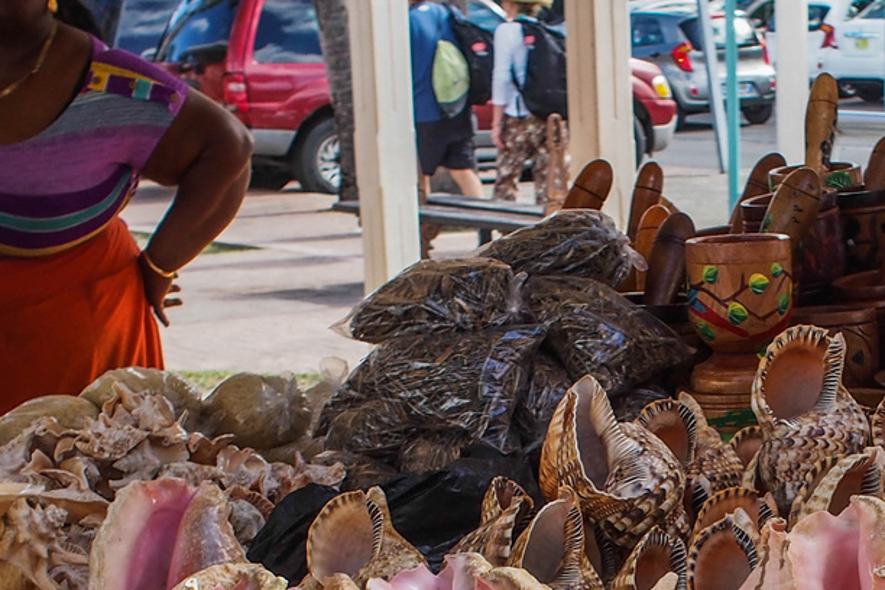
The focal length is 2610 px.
As far as I can tell, the black plastic bag @ <437, 300> is 2.42m from the camera.
